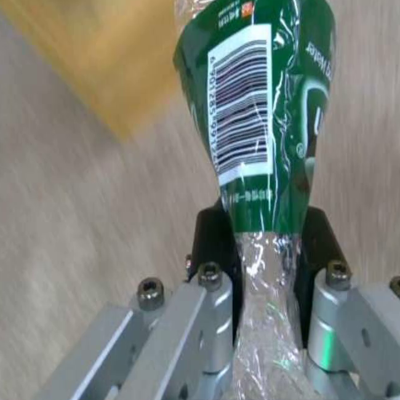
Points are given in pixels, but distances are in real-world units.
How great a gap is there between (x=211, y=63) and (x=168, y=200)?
24.3cm

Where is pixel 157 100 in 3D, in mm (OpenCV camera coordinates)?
(-53, -94, 386)

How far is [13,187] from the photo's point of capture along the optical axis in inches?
17.52

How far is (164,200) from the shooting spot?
348 millimetres

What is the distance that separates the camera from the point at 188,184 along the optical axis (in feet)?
1.119

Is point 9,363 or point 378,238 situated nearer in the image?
point 378,238

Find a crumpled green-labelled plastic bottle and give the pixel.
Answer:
(259, 102)

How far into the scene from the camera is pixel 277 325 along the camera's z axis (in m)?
0.099

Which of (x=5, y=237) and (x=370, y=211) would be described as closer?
(x=370, y=211)

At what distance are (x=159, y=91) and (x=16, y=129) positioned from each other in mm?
249

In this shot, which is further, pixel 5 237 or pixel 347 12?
pixel 5 237

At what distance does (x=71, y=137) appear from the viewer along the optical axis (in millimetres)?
435

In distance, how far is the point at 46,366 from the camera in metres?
0.342

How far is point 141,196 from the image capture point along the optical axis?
365 millimetres

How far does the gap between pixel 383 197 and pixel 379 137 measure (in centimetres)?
4.5

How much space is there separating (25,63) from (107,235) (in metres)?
0.305

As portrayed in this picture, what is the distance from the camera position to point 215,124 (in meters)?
0.109

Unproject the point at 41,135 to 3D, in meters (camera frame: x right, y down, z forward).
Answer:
(-0.226, -0.069, 0.455)
